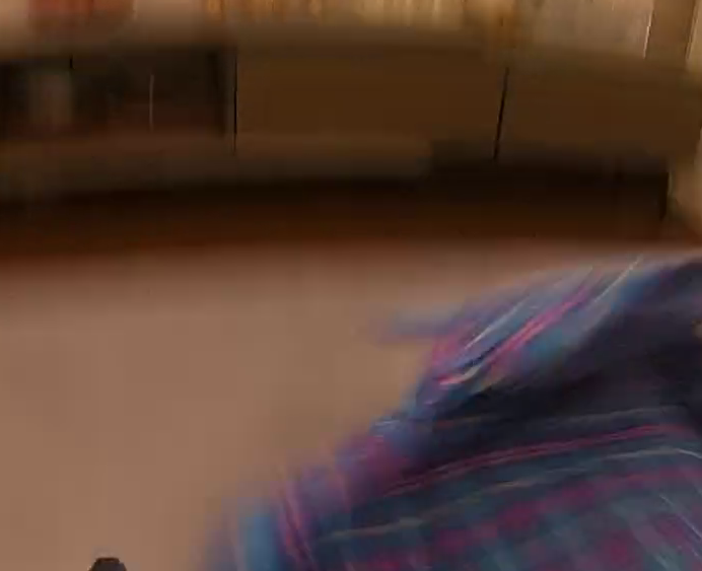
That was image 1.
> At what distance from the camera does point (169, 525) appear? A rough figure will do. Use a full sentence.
Judging by eye, point (169, 525) is 1 ft from the camera.
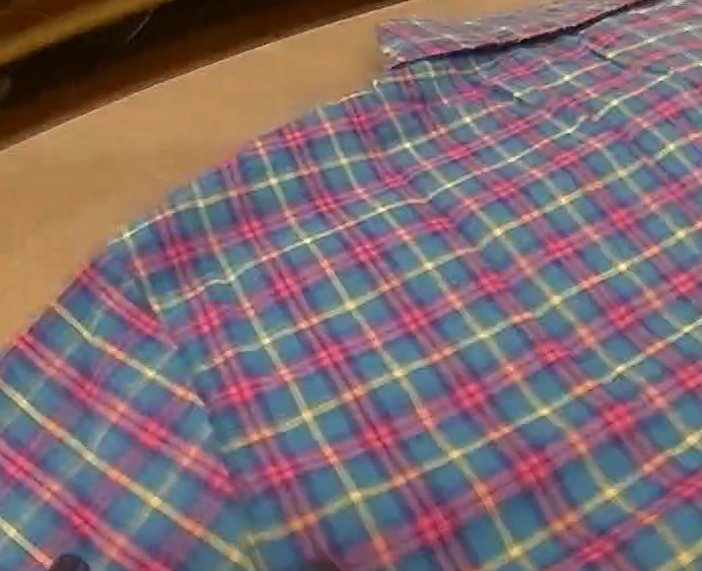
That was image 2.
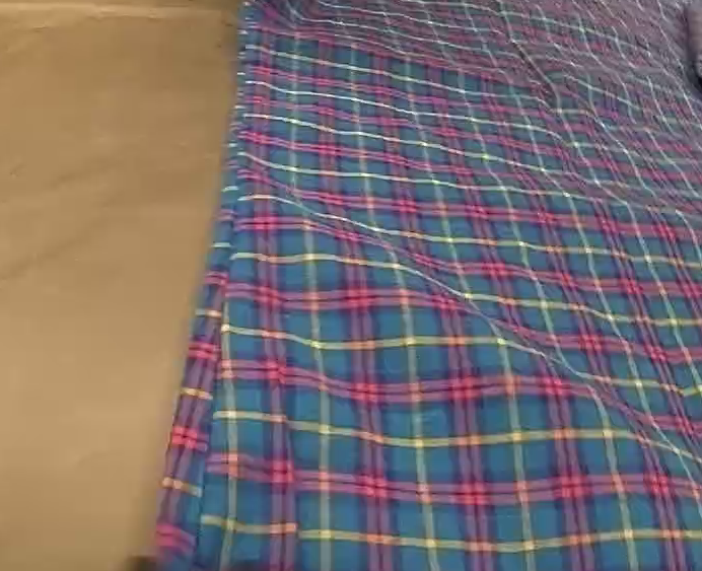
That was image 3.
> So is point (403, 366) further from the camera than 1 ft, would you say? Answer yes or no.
No
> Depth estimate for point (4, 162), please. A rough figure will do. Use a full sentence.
The camera's distance to point (4, 162) comes out to 1 ft.
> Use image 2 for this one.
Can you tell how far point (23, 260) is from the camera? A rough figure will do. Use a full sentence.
From the lens, point (23, 260) is about 1 ft away.
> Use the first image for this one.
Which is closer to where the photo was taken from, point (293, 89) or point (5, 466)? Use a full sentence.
The nearer to the camera, of point (293, 89) and point (5, 466), is point (5, 466).
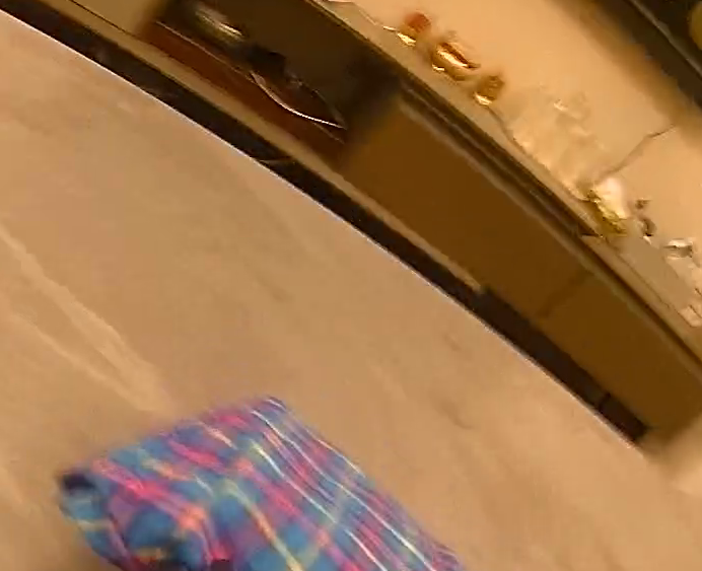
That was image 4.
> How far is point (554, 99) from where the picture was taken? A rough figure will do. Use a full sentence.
From where the picture was taken, point (554, 99) is about 6 ft away.
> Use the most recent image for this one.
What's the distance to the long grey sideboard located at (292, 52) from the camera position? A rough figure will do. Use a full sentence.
The long grey sideboard located at (292, 52) sits 6 ft from the camera.
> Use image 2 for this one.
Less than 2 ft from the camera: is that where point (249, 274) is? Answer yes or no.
Yes
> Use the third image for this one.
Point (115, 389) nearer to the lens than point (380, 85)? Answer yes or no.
Yes
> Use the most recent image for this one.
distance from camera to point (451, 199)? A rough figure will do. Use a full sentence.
Point (451, 199) appears at a camera distance of 5 ft.
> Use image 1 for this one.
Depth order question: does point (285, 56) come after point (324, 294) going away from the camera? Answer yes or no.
Yes
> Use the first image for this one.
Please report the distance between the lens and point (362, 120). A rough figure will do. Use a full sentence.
Point (362, 120) sits 5 ft from the camera.
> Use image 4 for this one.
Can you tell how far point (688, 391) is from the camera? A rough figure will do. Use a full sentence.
The camera depth at point (688, 391) is 6 ft.
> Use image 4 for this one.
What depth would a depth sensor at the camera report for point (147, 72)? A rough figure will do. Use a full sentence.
The estimated depth of point (147, 72) from the camera is 5 ft.
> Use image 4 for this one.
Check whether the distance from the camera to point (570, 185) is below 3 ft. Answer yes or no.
No
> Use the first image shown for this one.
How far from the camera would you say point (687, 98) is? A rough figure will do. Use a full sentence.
The depth of point (687, 98) is 6 ft.
